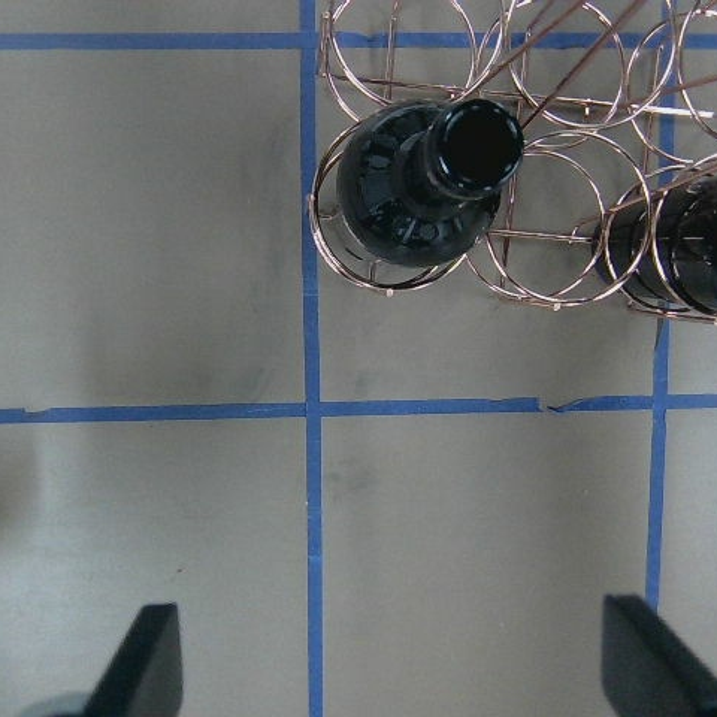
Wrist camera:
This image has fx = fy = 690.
I need to point straight at the bottle near (426, 168). How much left/right, how much up/down? In cm, please. Number only. Positive means right and up.
(1.6, 11.2)
What is the depth value of the bottle near (426, 168)? In cm, please. Number only.
21.5
